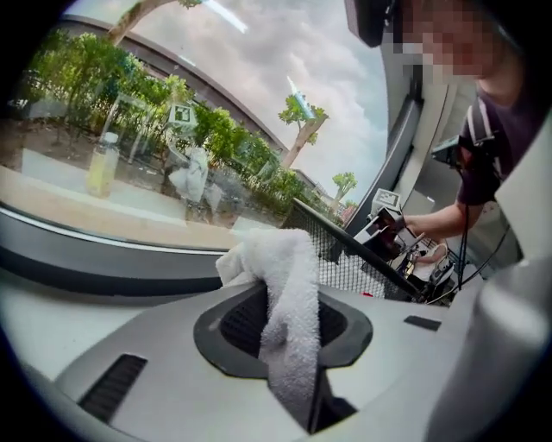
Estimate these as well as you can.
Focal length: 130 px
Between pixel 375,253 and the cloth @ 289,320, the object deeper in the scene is pixel 375,253.
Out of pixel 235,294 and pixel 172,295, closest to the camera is pixel 235,294.
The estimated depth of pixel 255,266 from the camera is 10.1 centimeters.
